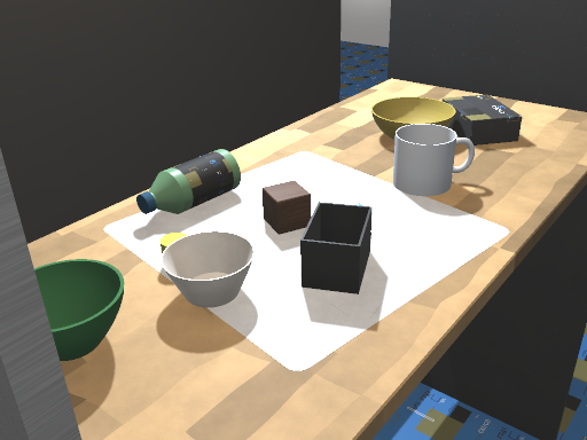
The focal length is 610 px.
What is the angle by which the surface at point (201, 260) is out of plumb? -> 23°
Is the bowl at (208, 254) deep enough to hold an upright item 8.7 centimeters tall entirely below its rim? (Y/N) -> N
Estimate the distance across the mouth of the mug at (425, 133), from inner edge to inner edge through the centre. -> 9.0 centimeters
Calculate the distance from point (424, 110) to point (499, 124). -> 15.4 centimeters
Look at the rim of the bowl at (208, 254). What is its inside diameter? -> 10.6 centimeters
